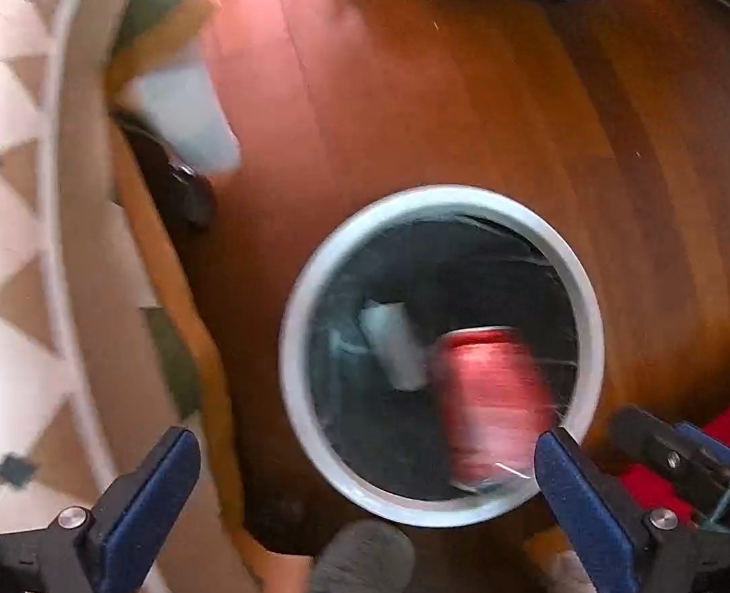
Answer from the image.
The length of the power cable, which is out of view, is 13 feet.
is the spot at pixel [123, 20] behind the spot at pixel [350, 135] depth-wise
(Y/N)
N

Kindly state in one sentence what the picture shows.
The picture shows a downward view of a gripper above a round, dark-lined bin, with a red can at the bin's opening.

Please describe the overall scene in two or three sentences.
A round bin with a pale rim and a dark lining stands on a reddish-brown wooden floor, with a red can and a small whitish object visible within its rim. Two gripper fingers with blue pads extend into the view from the bottom. A surface with a pattern of white and tan shapes runs along the left side.

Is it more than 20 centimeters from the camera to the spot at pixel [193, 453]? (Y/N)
N

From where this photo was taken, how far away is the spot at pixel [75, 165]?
about 16.5 centimeters

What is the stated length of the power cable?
The stated length of the power cable is 13 feet.

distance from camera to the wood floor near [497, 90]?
about 59.9 centimeters

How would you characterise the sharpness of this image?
Noticeably motion-blurred.

